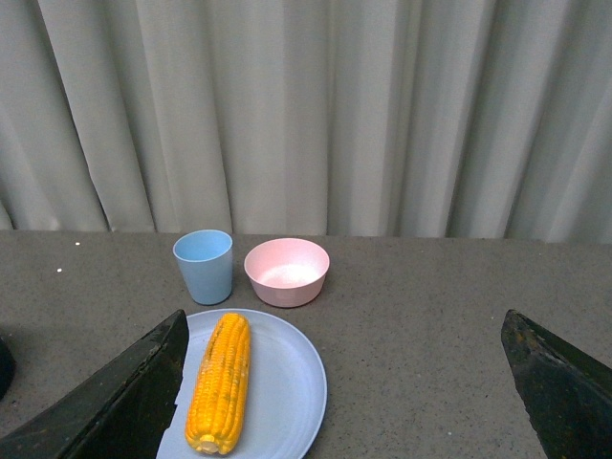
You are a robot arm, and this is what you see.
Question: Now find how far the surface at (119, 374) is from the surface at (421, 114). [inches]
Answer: 24.2 in

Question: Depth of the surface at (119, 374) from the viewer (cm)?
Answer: It's about 7.2 cm away.

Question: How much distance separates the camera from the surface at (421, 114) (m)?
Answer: Maybe 0.605 m.

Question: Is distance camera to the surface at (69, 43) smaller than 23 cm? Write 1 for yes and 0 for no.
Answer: 0

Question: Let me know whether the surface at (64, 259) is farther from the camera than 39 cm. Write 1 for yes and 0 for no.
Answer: 1

